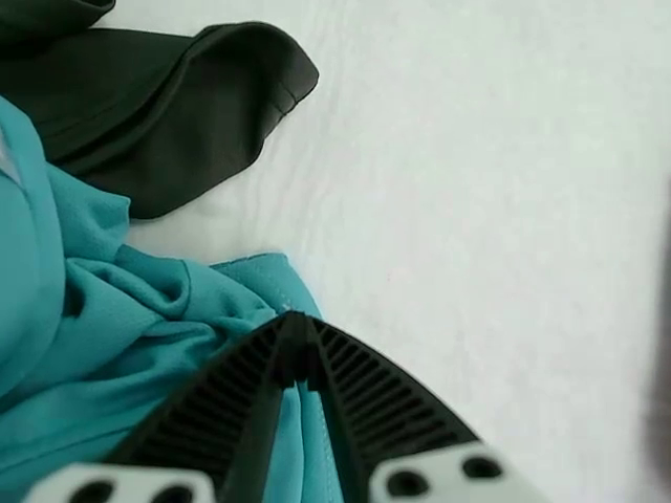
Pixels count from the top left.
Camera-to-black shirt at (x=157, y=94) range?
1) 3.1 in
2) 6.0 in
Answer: 2) 6.0 in
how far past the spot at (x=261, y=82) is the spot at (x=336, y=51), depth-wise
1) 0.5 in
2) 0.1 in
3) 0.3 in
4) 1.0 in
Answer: 4) 1.0 in
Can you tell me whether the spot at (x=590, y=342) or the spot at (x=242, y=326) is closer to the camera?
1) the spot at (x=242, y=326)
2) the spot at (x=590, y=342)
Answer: 1) the spot at (x=242, y=326)
